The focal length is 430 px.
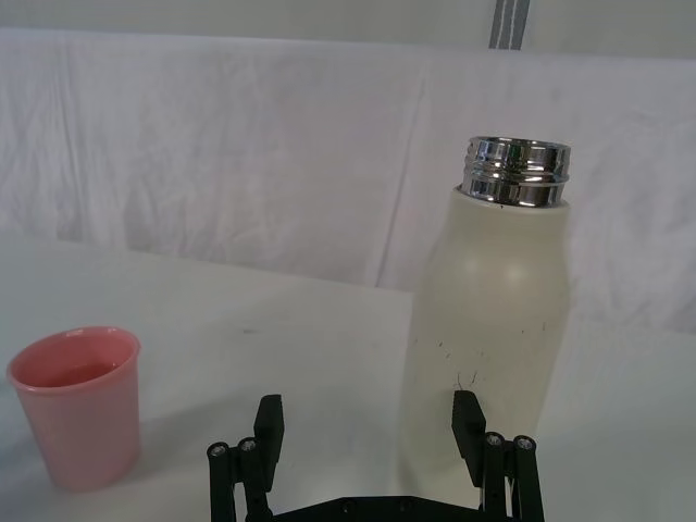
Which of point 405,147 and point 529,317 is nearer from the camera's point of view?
point 529,317

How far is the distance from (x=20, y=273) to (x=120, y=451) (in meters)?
0.44

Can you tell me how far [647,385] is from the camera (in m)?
0.41

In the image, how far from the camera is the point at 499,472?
0.14m

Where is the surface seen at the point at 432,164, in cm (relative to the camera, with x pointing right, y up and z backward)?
(10.7, 13.7, -57.0)

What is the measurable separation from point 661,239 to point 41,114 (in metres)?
0.92

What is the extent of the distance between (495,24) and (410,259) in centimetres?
41.7

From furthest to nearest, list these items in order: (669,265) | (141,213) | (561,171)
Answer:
(141,213) → (669,265) → (561,171)

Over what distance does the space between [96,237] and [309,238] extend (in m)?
0.38

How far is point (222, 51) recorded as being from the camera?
0.58m

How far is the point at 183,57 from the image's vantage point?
595 mm

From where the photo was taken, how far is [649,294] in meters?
0.56

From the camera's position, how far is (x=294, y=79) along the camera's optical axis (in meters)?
0.57

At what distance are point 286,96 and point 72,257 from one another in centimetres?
40.3

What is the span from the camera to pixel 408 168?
22.72 inches

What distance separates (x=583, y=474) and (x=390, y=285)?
371 mm

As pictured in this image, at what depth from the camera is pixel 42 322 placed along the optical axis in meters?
0.46

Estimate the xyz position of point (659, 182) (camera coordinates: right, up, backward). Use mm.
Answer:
(378, 105, -521)

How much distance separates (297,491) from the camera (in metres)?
0.28

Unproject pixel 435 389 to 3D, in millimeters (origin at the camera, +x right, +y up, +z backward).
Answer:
(37, -54, -188)

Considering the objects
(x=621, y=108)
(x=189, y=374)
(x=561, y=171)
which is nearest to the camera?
(x=561, y=171)

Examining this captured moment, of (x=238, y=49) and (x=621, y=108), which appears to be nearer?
(x=621, y=108)

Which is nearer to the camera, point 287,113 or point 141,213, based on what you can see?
point 287,113
